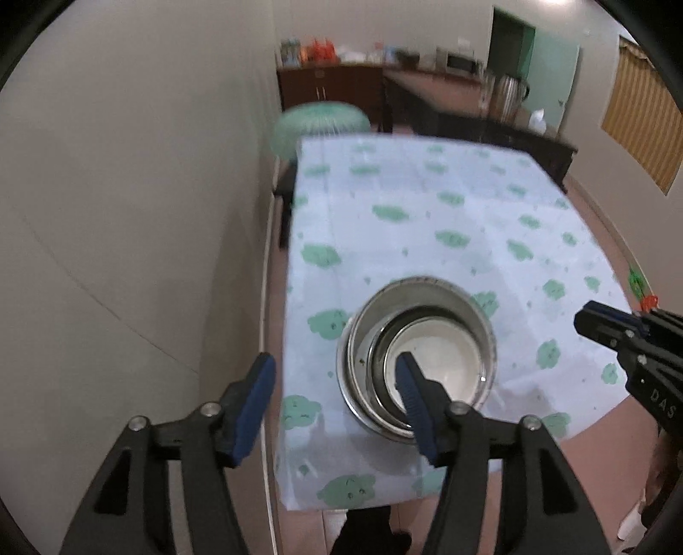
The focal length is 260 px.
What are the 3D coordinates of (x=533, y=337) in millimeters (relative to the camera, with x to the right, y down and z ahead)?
(314, 73, 318)

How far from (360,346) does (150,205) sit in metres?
0.435

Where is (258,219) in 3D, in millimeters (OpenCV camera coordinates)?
(-363, -346, 1185)

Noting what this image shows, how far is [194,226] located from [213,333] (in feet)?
0.905

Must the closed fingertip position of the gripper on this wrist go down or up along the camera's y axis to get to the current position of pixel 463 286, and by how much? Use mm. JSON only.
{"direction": "up", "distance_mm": 43}

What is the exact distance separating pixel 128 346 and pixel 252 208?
91.3 cm

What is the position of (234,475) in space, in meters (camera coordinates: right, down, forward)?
(-0.266, 0.493, 0.537)

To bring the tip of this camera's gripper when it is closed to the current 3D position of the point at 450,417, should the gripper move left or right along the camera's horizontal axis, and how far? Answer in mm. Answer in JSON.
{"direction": "right", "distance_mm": 41}

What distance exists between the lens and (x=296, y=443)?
26.9cm

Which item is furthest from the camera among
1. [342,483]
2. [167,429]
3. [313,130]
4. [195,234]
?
[313,130]

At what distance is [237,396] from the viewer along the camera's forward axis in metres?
0.085

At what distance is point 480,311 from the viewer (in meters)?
0.247

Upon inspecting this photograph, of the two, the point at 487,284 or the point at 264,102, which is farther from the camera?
the point at 264,102

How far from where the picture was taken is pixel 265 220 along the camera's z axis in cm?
132.7

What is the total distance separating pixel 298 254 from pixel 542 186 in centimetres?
73.1

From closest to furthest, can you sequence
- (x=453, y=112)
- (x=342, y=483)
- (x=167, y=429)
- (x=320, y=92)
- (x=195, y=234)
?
1. (x=167, y=429)
2. (x=342, y=483)
3. (x=195, y=234)
4. (x=453, y=112)
5. (x=320, y=92)

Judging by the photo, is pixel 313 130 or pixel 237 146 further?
pixel 313 130

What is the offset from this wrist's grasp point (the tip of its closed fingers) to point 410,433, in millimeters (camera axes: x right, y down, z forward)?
(70, 95, 77)

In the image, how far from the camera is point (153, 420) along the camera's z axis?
317 mm

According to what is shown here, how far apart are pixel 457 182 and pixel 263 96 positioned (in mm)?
1477

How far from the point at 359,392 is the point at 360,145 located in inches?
24.71

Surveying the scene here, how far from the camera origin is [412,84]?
1.032m

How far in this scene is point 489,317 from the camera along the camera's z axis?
34.4 centimetres

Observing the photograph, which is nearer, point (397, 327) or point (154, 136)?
point (397, 327)

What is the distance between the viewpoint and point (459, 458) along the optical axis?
0.058 meters

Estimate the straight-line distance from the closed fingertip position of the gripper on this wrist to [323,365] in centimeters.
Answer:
19.9

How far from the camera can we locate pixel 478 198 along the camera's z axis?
49.4 centimetres
